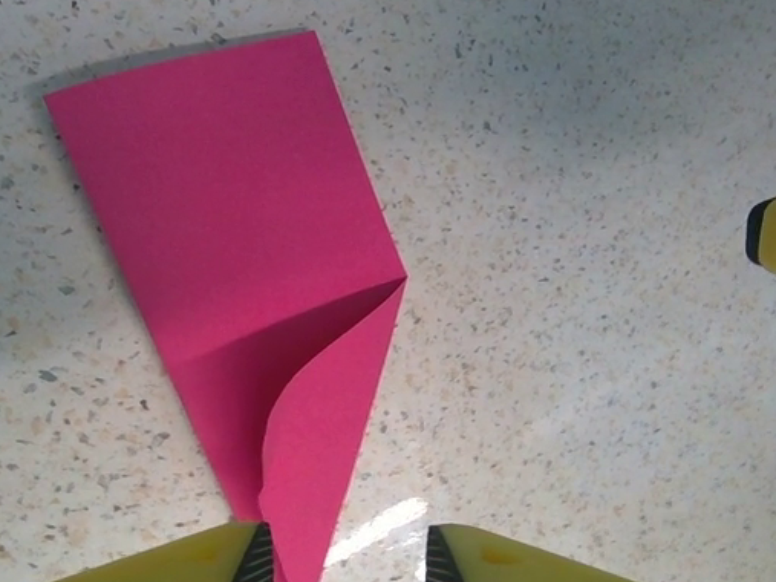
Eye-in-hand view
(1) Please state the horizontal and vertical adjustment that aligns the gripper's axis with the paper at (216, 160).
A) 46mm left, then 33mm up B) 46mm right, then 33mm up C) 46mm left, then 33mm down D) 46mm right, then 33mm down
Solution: A) 46mm left, then 33mm up
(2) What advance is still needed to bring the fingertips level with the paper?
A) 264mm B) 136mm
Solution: B) 136mm
